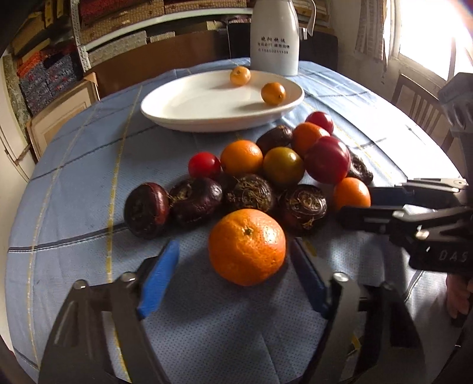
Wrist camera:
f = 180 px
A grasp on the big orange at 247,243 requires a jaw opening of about 4.5 cm.
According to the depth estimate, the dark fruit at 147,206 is 12.0 cm from the camera.
